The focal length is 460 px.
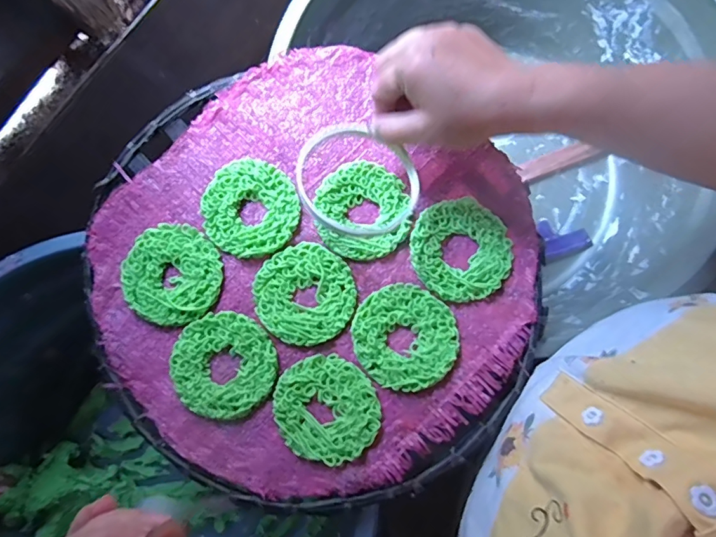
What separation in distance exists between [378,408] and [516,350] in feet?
0.373

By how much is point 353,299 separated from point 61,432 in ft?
1.311

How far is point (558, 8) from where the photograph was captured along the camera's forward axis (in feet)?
1.664

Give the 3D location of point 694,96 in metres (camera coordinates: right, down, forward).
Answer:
(0.183, -0.094, 0.251)

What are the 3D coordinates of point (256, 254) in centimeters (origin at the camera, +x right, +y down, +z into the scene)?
(-8.1, -1.1, 36.8)

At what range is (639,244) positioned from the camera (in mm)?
457

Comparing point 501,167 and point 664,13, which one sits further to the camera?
point 664,13

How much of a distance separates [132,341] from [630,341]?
1.177 ft

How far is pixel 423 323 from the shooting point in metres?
0.359

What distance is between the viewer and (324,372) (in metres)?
0.356

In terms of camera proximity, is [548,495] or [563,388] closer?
[548,495]

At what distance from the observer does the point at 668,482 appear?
21.5 centimetres

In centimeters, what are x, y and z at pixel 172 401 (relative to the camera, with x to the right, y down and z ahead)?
(-14.2, 10.2, 35.6)

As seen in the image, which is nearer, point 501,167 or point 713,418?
point 713,418

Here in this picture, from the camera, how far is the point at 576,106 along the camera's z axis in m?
0.266

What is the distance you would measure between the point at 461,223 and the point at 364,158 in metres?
0.097

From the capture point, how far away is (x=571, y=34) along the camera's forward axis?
1.712 feet

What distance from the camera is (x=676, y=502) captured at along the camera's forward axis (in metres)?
0.206

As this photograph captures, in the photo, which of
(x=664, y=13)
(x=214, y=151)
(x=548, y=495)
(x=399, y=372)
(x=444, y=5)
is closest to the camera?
(x=548, y=495)

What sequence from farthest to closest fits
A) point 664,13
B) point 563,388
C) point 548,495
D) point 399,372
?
point 664,13 → point 399,372 → point 563,388 → point 548,495

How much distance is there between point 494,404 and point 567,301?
176mm

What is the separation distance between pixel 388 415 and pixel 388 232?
0.142m

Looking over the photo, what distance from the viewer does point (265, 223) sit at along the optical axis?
374 mm
